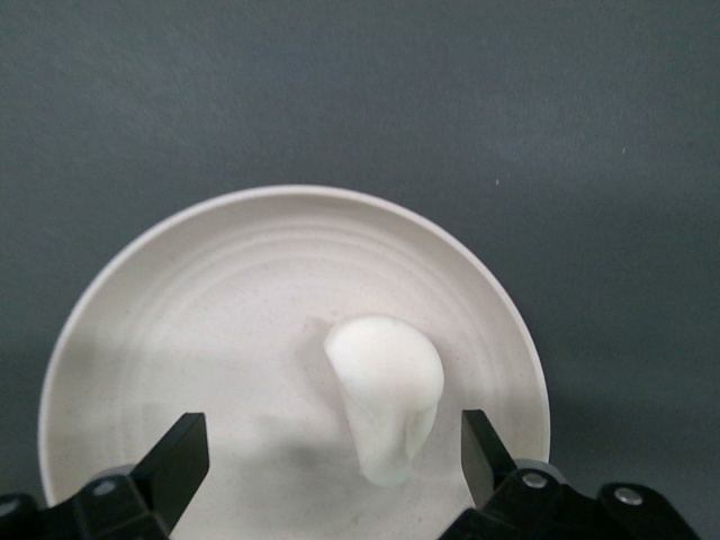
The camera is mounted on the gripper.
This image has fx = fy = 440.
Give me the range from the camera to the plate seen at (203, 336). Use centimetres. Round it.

19 cm.

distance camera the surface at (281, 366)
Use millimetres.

190 mm.

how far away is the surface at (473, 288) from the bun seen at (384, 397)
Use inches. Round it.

2 in.

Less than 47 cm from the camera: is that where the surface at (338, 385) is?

Yep.

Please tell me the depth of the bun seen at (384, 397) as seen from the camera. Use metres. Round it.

0.18 m.

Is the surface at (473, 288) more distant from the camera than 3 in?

Yep.

